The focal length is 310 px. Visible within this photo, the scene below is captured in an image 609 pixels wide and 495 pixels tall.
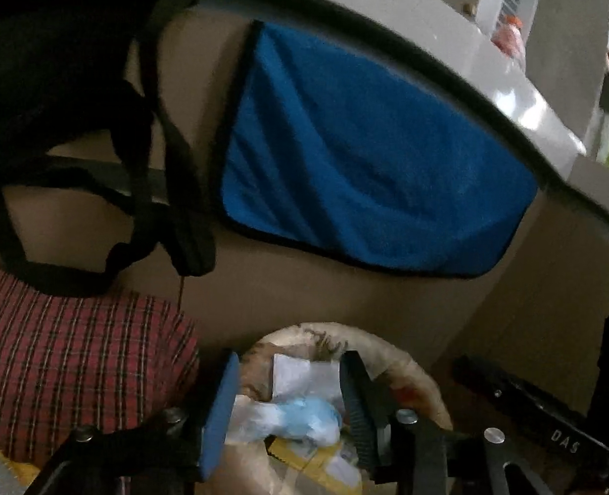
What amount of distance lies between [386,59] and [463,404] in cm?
46.6

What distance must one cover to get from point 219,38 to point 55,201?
7.47 inches

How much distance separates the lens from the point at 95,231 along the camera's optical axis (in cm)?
22.1

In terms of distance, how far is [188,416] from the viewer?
0.07 meters

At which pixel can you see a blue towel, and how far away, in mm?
(366, 166), 237 mm

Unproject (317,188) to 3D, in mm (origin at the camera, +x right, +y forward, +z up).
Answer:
(11, 235, 46)

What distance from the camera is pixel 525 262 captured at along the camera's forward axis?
348 millimetres

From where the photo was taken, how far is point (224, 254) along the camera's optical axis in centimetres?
26.4

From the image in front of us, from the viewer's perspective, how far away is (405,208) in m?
0.27

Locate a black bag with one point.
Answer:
(15, 92)

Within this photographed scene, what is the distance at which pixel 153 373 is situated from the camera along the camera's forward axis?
0.20 meters

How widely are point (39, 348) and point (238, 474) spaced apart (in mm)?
183

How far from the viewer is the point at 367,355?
30.6 cm

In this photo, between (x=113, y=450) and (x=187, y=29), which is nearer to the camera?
(x=113, y=450)

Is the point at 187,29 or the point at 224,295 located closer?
the point at 187,29

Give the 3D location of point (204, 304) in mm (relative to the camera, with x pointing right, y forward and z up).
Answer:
(-100, 287, -56)

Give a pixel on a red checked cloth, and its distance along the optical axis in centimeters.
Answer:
[54, 354], 16.7 centimeters

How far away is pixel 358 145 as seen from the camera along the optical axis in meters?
0.23

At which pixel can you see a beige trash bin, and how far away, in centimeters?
(339,332), 31.3 centimeters

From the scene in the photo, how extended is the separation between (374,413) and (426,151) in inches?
9.01

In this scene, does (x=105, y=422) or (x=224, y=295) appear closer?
(x=105, y=422)
